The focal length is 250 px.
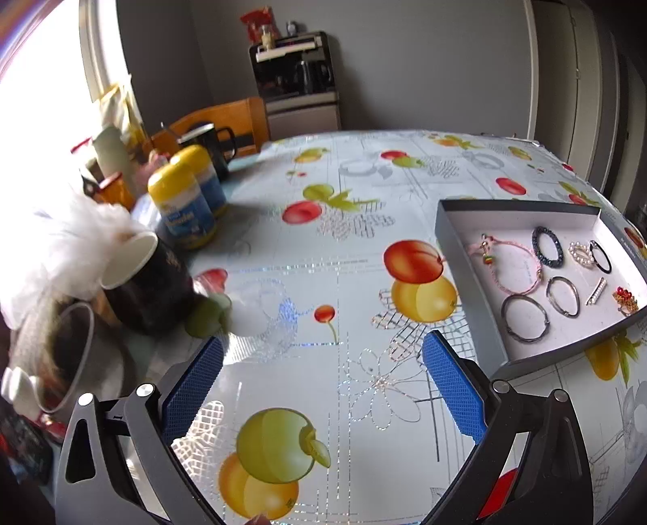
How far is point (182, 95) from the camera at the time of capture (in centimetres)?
83.1

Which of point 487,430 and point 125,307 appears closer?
point 487,430

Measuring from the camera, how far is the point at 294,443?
12.9 cm

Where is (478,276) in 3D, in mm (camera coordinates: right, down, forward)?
(139, 8, 194)

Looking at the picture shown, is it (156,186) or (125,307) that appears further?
(156,186)

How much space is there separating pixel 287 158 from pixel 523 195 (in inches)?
17.38

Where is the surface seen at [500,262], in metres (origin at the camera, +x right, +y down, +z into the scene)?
(0.173, -0.005, 0.200)

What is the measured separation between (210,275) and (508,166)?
0.53 metres

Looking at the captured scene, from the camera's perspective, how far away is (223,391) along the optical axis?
0.522 feet

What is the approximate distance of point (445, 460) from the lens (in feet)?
0.34

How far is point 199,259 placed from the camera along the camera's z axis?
0.909 feet

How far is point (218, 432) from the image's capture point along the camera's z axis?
13.6 centimetres

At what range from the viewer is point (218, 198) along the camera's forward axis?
0.33 metres

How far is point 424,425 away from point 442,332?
0.240 ft

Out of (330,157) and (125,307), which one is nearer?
(125,307)

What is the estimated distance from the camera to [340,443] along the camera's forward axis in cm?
12.6

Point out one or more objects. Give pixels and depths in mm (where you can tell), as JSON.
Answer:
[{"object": "shallow box", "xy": [457, 242], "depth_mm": 178}, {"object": "fruit-print tablecloth", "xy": [324, 250], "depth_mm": 254}, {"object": "dark beaded bracelet", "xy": [548, 246]}, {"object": "pink cord bracelet", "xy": [514, 267]}]

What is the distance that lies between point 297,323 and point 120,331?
0.21 metres
